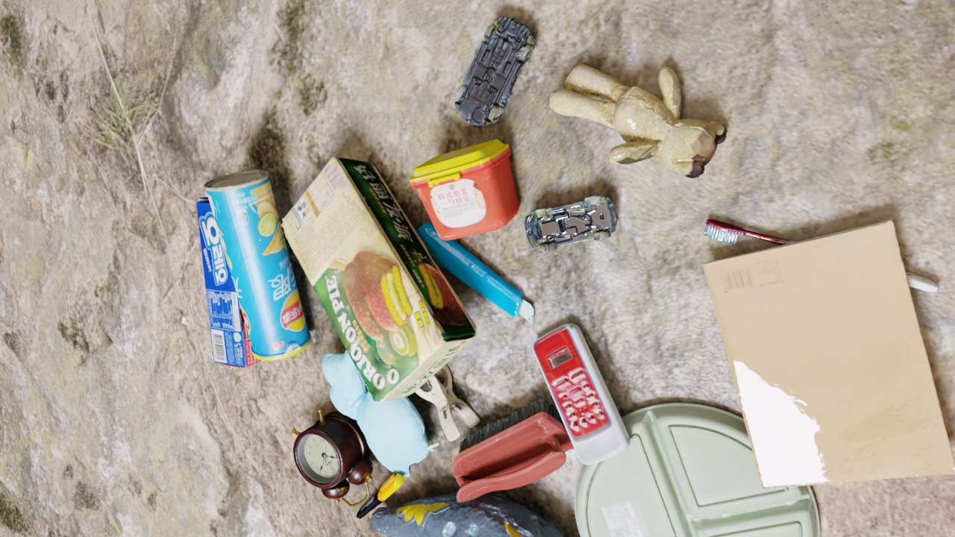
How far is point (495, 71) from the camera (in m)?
0.644
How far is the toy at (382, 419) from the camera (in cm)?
79.1
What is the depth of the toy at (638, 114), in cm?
60.5
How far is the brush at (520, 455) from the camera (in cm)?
71.3
